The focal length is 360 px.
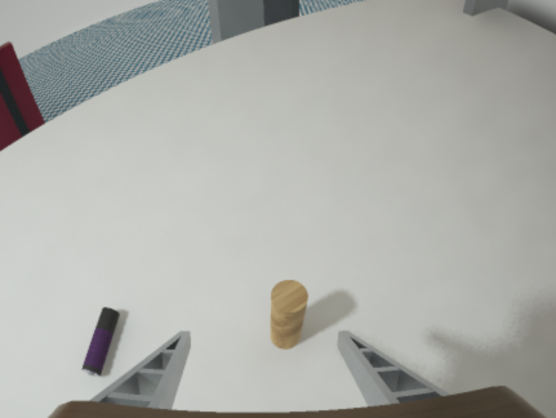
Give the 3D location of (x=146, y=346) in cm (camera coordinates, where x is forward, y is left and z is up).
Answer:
(22.7, 9.2, -9.7)

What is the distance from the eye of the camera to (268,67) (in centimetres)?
51.4

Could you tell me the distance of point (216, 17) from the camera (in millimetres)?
1665

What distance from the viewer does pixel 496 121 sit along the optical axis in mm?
440

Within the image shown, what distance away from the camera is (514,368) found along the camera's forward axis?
0.214 metres

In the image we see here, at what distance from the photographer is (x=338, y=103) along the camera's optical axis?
1.451 ft

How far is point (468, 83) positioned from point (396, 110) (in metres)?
0.202

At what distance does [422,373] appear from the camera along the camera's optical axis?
8.53 inches

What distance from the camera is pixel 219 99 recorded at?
447 millimetres

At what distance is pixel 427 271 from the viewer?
27.4 cm

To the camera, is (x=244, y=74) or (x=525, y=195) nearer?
(x=525, y=195)

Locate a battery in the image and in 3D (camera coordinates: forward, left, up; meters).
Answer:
(101, 342), at (0.213, 0.121, -0.091)

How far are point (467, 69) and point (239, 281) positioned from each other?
572 millimetres

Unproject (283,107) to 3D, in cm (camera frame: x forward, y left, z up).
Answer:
(43.3, -0.8, 12.6)

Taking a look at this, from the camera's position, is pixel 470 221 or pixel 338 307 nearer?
pixel 338 307

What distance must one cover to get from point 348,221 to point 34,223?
0.308 metres

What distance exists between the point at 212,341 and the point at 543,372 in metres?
0.263

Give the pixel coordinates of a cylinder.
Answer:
(288, 312)
